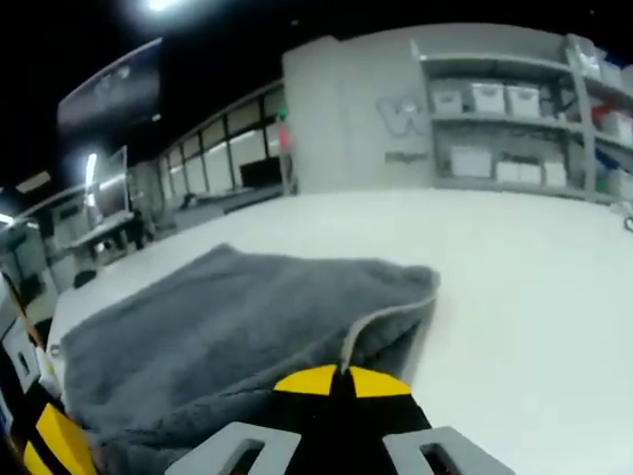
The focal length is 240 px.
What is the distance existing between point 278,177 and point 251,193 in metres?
0.59

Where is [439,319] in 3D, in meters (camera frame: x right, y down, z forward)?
(0.099, 0.065, 0.170)

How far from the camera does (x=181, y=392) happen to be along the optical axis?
11.9cm

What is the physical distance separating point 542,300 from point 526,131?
2.68 metres

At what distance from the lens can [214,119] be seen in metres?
4.11

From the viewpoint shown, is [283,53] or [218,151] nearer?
[283,53]

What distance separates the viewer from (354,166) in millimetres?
2751

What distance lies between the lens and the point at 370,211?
601mm

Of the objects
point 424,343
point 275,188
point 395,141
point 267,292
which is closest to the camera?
point 424,343

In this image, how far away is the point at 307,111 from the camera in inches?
104.83

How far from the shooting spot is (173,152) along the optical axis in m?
4.88

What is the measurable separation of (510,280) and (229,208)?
2448mm

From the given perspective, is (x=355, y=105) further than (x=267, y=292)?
Yes

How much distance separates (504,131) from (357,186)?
1.84 metres

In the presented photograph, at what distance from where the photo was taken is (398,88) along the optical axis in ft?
7.29

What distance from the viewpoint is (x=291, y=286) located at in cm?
23.3

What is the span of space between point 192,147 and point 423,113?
15.103ft

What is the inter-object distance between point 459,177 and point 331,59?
2030 millimetres

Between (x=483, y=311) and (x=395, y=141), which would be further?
(x=395, y=141)

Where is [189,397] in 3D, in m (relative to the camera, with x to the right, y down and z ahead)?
(-0.087, 0.102, 0.116)

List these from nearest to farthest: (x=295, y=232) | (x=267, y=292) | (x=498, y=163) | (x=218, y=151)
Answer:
(x=267, y=292)
(x=295, y=232)
(x=498, y=163)
(x=218, y=151)

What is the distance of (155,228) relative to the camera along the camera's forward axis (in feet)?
10.59

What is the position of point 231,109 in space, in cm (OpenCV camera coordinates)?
(-161.0, -240.5, 386.0)
